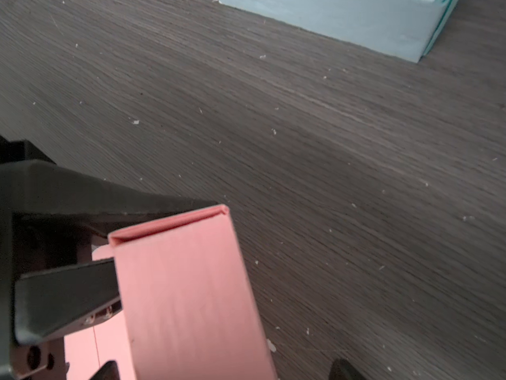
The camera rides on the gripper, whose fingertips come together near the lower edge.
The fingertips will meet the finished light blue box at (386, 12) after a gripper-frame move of 8.4cm right, 11.3cm up and 10.7cm forward.
